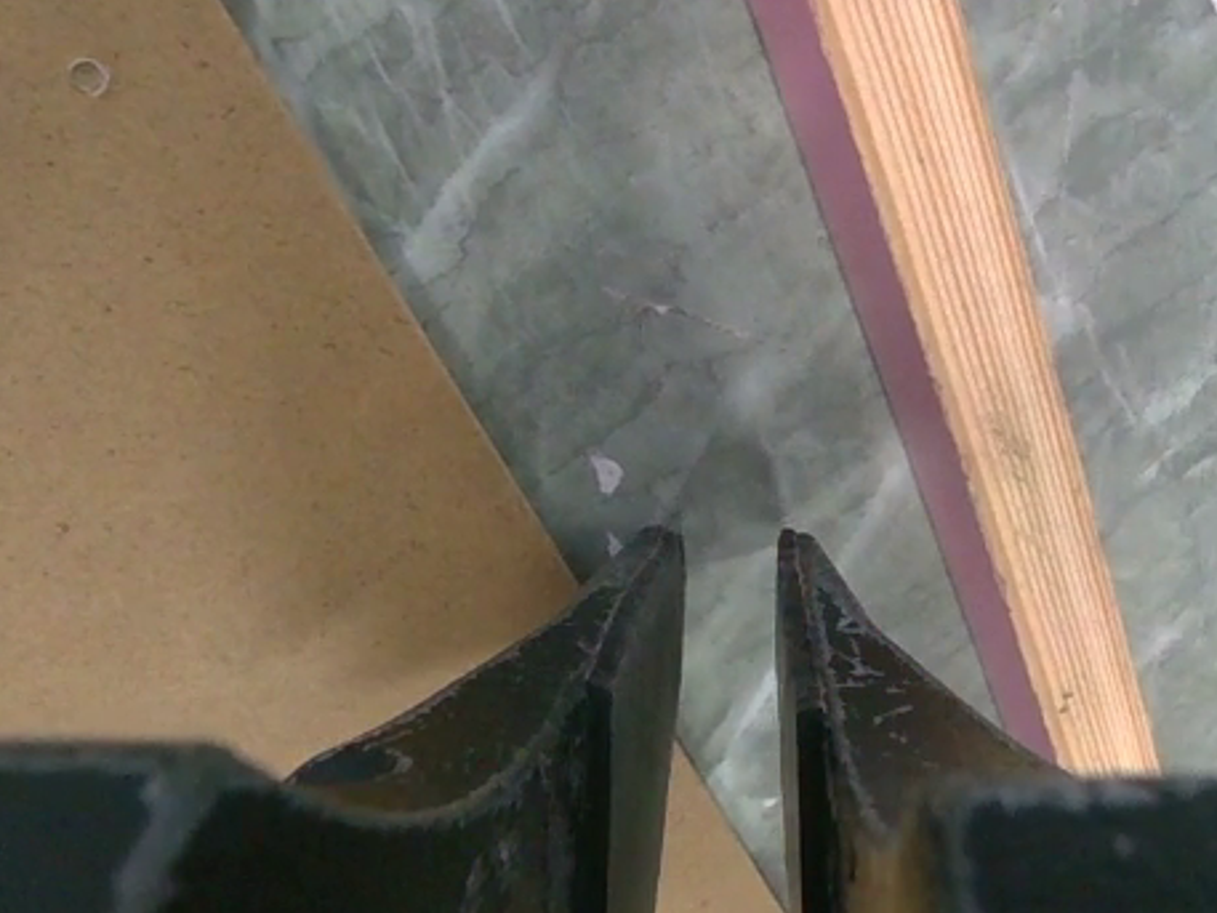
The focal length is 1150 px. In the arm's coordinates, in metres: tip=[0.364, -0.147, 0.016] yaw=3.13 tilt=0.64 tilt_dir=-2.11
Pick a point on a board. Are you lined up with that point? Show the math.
Board: at (46, 302)
Where the gripper would land if lowered straight down: (712, 531)
Gap right in the image ~ -0.070 m
Gap up in the image ~ 0.038 m
Image right, in the arm's axes = (cos(yaw), sin(yaw)) = (cos(3.13), sin(3.13)) = (-1.000, 0.012)
Image up, in the arm's axes = (-sin(yaw), cos(yaw)) = (-0.012, -1.000)
Move = gap right * image right + gap up * image up = -0.070 * (-1.000, 0.012) + 0.038 * (-0.012, -1.000) = (0.070, -0.039) m
New position = tip + move = (0.364, -0.147) + (0.070, -0.039) = (0.434, -0.186) m
Distance to move = sqrt(0.070**2 + (-0.039)**2) = 0.080 m
Lined up (within 0.02 m)? 0.080 >= 0.02, so no
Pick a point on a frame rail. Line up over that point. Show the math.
Frame rail: at (952, 302)
Where the gripper would land if lowered straight down: (712, 531)
Gap right in the image ~ 0.022 m
Gap up in the image ~ 0.034 m
Image right, in the arm's axes = (cos(yaw), sin(yaw)) = (cos(3.13), sin(3.13)) = (-1.000, 0.012)
Image up, in the arm's axes = (-sin(yaw), cos(yaw)) = (-0.012, -1.000)
Move = gap right * image right + gap up * image up = 0.022 * (-1.000, 0.012) + 0.034 * (-0.012, -1.000) = (-0.022, -0.034) m
New position = tip + move = (0.364, -0.147) + (-0.022, -0.034) = (0.342, -0.181) m
Distance to move = sqrt((-0.022)**2 + (-0.034)**2) = 0.040 m
Lined up already (within 0.02 m)? 0.040 >= 0.02, so no
